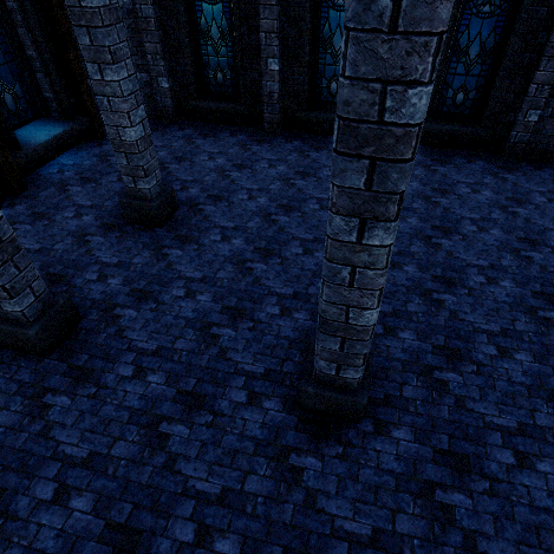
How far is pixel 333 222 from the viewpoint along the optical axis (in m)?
2.69

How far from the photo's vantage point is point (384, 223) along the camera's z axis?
2574 mm

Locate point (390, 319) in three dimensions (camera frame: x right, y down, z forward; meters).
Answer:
(1.63, 0.63, 5.33)

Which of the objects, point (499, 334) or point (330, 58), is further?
point (330, 58)

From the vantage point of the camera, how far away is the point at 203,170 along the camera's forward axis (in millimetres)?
8957

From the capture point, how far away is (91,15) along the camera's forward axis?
529cm

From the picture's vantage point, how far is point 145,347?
502 centimetres

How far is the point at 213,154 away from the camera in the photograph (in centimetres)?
963

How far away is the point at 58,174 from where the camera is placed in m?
8.88

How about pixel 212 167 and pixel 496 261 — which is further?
pixel 212 167

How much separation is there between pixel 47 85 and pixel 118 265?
17.6ft

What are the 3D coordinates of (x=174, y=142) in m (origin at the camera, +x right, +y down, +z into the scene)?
(-2.60, -3.38, 10.19)

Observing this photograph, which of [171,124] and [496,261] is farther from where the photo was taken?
[171,124]

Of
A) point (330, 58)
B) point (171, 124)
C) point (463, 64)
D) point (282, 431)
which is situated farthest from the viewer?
point (171, 124)

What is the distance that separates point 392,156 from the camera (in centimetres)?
228

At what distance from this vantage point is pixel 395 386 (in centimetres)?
446

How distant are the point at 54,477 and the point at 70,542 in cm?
70

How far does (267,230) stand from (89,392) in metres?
3.99

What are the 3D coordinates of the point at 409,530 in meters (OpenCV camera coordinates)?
(1.24, 2.38, 3.26)

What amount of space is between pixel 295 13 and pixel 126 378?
8619 mm

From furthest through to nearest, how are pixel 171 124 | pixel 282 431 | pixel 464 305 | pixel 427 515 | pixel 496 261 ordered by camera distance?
pixel 171 124
pixel 496 261
pixel 464 305
pixel 282 431
pixel 427 515

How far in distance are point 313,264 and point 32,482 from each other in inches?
182

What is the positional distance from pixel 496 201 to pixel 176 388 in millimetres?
7206
